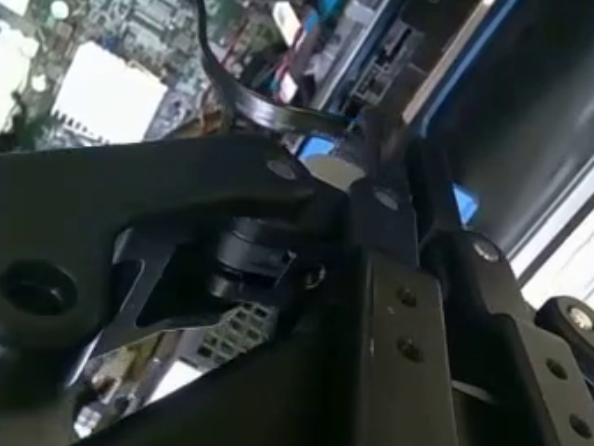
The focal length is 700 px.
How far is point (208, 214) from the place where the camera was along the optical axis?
0.330 feet

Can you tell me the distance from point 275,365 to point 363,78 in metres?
0.121

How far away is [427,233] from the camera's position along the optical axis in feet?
0.428

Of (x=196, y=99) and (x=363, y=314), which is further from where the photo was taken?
(x=196, y=99)

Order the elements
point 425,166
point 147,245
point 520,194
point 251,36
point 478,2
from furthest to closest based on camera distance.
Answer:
point 251,36 → point 520,194 → point 478,2 → point 425,166 → point 147,245

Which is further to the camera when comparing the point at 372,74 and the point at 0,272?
the point at 372,74

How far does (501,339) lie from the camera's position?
98 mm

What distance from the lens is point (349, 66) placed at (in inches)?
7.55

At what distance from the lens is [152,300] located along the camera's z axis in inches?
4.17

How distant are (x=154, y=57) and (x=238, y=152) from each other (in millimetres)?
244

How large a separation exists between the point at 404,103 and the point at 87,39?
0.206 meters

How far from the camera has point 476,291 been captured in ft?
0.364

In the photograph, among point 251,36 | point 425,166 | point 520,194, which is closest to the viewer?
point 425,166

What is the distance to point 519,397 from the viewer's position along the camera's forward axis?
8.7 centimetres

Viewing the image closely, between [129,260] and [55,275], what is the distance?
0.059 ft

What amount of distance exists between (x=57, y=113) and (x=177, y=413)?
313 millimetres

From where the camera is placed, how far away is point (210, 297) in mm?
110

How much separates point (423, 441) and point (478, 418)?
1.9 cm

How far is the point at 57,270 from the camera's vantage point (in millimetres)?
78

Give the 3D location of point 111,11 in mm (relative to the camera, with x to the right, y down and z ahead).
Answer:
(-86, -99, 332)

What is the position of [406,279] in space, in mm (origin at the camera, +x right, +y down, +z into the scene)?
(15, 8, 98)

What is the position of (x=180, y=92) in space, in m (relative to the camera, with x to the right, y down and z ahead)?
(-0.056, -0.064, 0.344)
